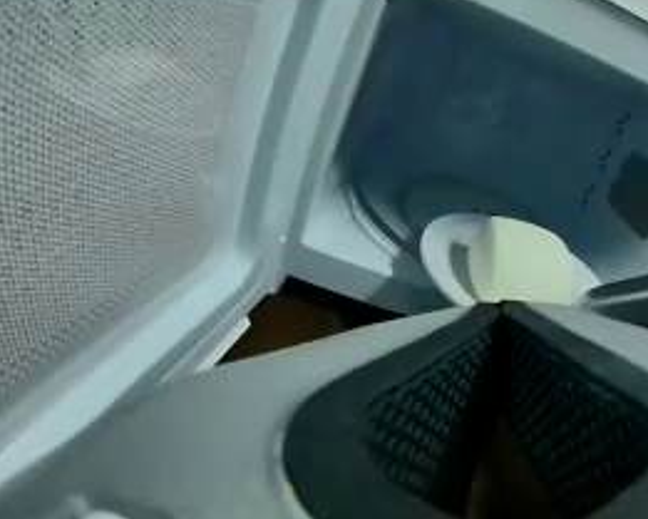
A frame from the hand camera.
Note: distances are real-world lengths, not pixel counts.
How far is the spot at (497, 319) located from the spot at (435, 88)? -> Roughly 40.0 cm.
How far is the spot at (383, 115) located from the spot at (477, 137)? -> Roughly 12.7 cm.
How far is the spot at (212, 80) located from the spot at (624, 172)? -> Roughly 41.0 cm.
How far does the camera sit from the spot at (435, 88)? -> Roughly 42.3 cm.
